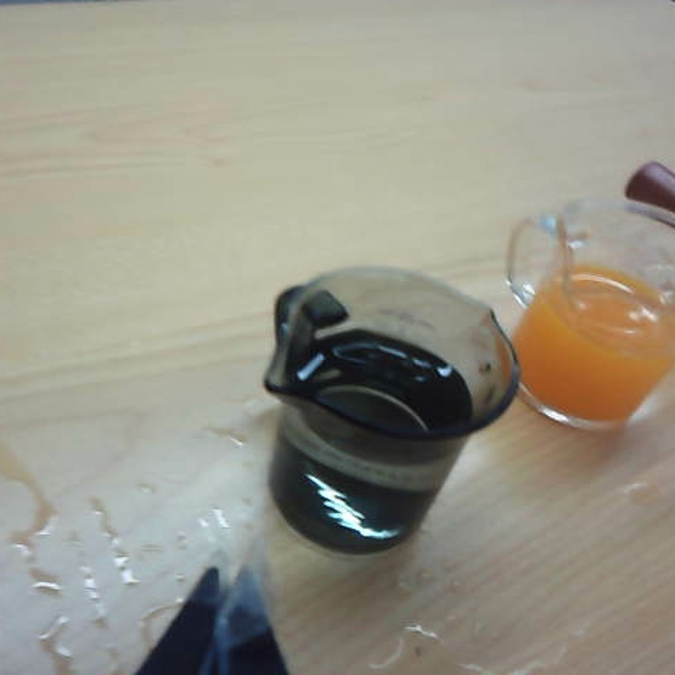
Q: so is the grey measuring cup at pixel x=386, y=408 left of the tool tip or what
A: no
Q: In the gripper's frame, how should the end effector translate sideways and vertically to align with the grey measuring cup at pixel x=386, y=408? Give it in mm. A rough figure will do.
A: 38 mm to the right, 31 mm down
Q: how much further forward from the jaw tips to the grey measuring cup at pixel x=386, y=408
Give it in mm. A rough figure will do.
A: 93 mm
